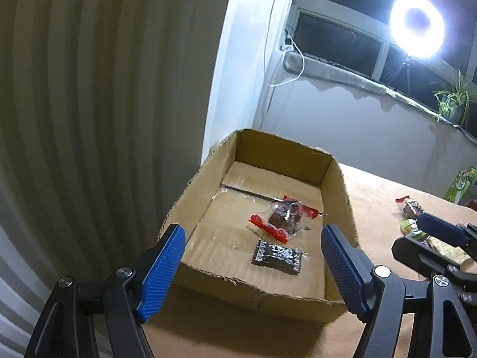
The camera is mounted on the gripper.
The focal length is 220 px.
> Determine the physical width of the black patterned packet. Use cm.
2.6 centimetres.
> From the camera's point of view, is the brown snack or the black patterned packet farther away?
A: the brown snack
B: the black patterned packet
A
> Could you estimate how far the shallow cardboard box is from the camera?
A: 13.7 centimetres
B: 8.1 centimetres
A
